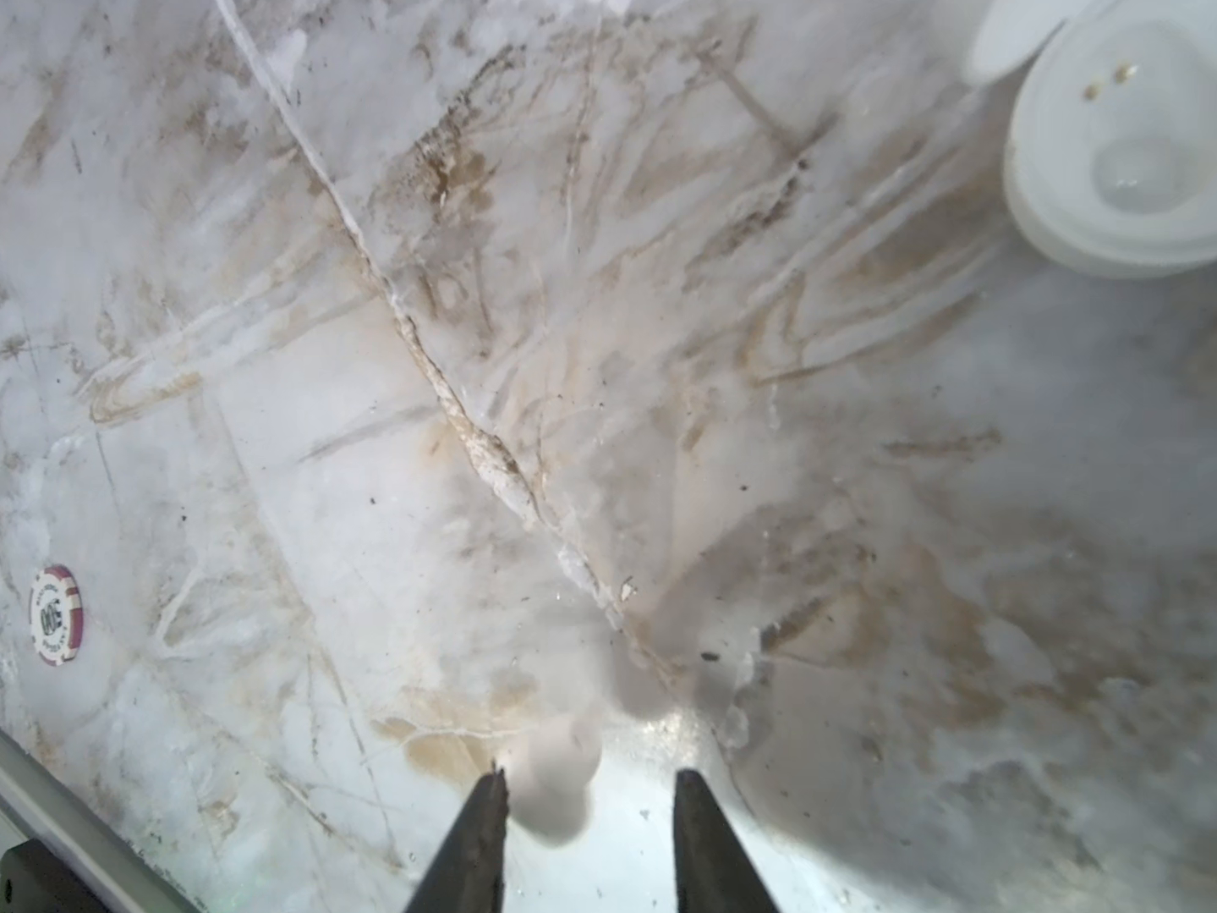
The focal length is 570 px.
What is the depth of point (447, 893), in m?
0.069
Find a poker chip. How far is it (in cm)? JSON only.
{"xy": [57, 605], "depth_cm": 24.6}
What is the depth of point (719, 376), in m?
0.124
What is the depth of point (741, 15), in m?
0.122
